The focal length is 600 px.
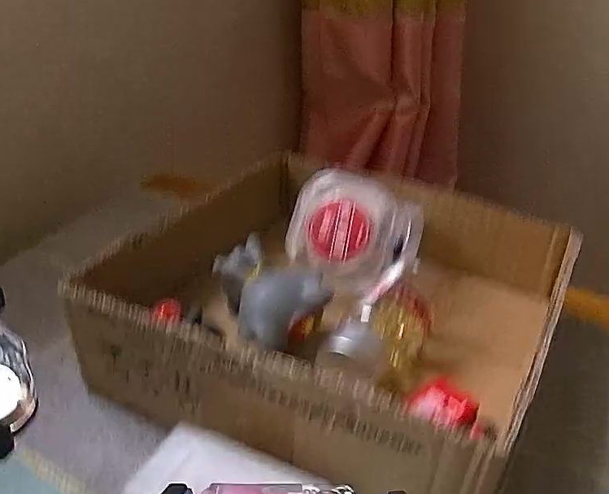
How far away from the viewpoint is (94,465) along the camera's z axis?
30.7cm

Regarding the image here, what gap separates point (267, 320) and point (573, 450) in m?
0.200

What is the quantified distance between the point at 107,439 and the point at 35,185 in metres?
0.352

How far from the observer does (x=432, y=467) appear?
24.6 centimetres

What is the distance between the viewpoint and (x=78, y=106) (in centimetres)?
60.3

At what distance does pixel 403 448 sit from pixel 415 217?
22.4 centimetres

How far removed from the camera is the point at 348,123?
2.937 ft

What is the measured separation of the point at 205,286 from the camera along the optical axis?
0.433 m

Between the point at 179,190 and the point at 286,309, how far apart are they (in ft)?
0.968

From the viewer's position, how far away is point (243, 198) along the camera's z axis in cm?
47.1

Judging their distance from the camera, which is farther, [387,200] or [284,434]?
[387,200]

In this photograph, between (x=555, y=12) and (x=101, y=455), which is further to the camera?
(x=555, y=12)

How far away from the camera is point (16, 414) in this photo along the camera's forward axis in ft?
0.631

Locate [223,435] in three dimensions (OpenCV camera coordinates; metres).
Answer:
(-0.043, 0.098, 0.306)

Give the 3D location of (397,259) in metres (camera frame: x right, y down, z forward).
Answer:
(0.064, 0.008, 0.417)

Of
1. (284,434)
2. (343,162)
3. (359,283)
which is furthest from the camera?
(343,162)

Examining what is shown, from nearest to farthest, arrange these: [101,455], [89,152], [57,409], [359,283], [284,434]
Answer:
[284,434] → [101,455] → [57,409] → [359,283] → [89,152]

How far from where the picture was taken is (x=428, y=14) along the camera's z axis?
78.4 centimetres

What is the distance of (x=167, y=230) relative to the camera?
1.306 ft

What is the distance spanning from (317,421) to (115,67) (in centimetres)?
50.5

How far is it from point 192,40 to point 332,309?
463 millimetres

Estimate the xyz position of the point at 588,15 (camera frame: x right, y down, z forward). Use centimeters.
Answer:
(48.2, -42.0, 91.9)

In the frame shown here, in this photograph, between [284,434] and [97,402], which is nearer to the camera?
[284,434]
